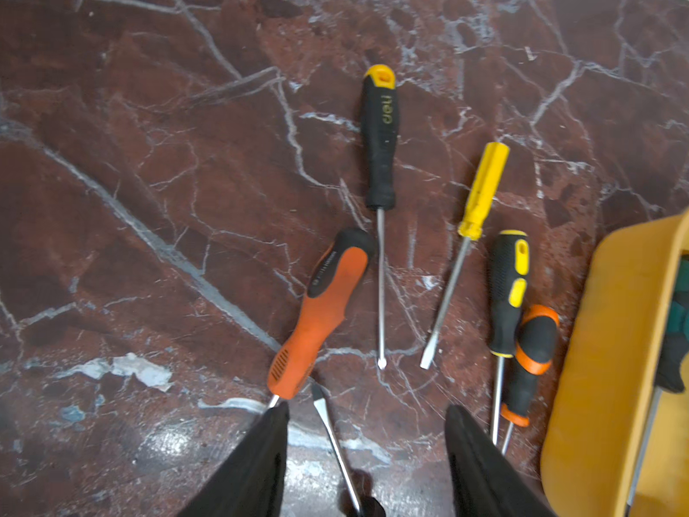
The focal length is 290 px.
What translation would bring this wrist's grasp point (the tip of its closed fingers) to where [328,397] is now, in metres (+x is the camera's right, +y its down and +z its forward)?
(-0.016, 0.035, 0.094)

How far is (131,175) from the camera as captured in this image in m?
0.18

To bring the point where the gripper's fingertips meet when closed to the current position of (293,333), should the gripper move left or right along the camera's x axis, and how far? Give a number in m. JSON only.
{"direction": "left", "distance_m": 0.036}

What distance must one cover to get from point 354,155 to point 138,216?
136 millimetres

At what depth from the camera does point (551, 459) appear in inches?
7.76

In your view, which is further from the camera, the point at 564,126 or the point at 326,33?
the point at 564,126

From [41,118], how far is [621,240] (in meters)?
0.39

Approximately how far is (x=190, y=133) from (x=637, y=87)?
0.39m

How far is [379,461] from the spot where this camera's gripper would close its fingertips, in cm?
12.5

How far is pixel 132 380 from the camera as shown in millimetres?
172

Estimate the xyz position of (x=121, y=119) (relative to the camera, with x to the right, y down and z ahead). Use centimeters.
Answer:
(-13.0, -7.6, 17.9)

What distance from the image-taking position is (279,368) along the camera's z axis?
0.553ft

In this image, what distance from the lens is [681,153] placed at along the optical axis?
0.26 meters

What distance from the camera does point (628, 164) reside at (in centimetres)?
24.6

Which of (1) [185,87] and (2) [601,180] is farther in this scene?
(2) [601,180]

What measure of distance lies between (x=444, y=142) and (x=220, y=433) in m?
0.24

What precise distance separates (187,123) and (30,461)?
18.9cm

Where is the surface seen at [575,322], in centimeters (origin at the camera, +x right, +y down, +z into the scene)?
(18.8, 4.9, 22.2)

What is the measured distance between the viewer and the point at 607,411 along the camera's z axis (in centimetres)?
17.1

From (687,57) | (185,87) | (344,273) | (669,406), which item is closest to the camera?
(344,273)

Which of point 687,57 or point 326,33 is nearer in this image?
point 326,33

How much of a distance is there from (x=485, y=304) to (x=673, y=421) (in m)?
0.21

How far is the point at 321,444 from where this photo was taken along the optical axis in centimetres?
18.7

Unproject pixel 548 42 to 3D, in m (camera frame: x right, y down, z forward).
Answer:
(0.177, -0.175, 0.237)

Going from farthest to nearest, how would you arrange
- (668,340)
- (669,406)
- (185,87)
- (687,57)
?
1. (687,57)
2. (669,406)
3. (668,340)
4. (185,87)

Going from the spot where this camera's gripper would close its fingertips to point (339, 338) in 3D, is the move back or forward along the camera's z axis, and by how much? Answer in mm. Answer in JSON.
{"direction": "forward", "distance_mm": 98}

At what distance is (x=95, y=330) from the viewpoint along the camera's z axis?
0.17 m
